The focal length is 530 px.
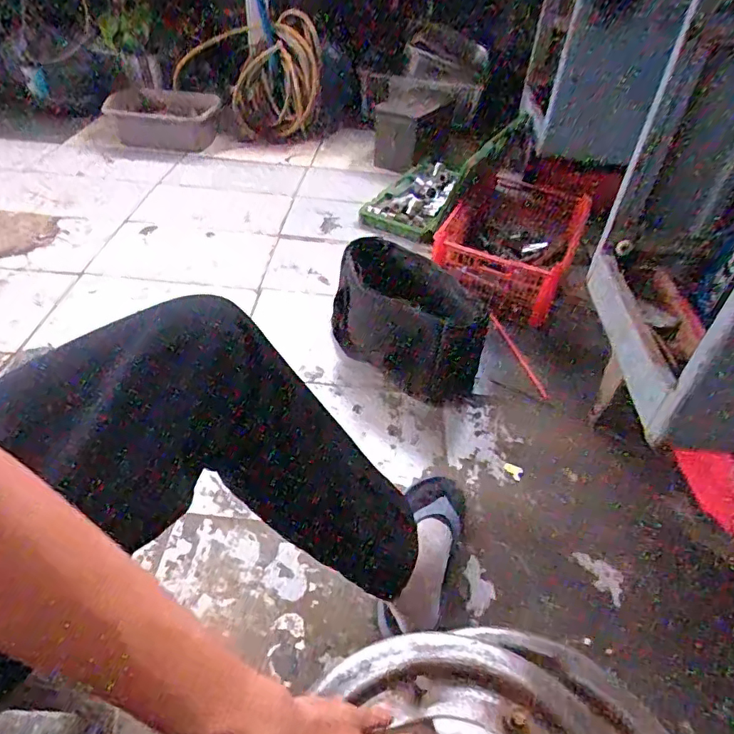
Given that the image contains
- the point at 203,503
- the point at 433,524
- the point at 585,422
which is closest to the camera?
the point at 433,524

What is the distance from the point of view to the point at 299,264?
1.29 m

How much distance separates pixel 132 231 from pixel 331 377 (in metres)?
0.72

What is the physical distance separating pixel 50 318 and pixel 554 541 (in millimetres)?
1129

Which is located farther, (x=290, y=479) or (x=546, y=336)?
(x=546, y=336)

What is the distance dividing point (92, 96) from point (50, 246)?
2.672 feet

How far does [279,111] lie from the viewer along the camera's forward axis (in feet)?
6.03

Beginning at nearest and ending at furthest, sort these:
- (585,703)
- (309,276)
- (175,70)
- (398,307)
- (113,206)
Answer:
(585,703), (398,307), (309,276), (113,206), (175,70)

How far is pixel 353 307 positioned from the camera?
103.2 cm

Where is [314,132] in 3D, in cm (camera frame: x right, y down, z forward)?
(-19.1, -85.4, 192.8)

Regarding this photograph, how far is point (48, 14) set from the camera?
1702 mm

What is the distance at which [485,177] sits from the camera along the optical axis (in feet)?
4.80

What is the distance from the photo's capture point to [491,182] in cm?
146.8

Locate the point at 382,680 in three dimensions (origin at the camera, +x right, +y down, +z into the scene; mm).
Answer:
(13, 267, 451)

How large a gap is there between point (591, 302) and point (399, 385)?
36.7 centimetres

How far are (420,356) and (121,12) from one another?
63.69 inches

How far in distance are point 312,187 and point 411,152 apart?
0.33 meters

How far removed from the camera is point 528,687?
45.3 centimetres

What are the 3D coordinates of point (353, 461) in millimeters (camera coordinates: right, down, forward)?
(-15, 104, 582)

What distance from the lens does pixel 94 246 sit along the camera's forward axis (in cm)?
132.5

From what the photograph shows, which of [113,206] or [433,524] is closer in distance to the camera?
[433,524]

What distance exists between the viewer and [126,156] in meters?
1.70

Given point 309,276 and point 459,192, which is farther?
point 459,192
